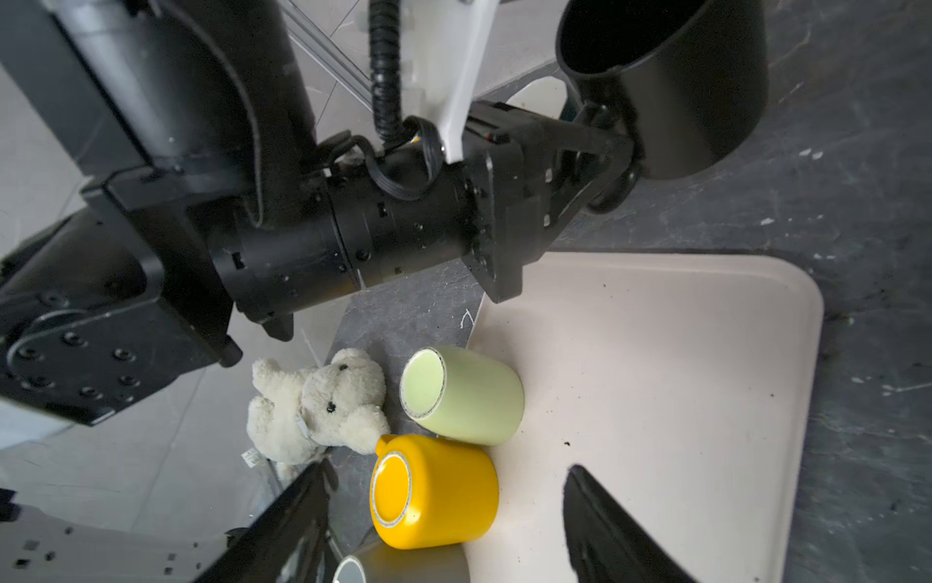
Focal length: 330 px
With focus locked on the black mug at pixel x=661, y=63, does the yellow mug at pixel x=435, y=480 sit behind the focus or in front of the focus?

behind the focus

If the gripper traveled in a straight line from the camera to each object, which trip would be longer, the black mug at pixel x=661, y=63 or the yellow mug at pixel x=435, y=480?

the yellow mug

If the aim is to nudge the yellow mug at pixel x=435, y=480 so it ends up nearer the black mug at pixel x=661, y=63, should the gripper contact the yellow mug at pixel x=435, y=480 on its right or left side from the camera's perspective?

left

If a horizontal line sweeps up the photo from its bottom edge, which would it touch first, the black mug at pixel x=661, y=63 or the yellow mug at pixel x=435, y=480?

the yellow mug

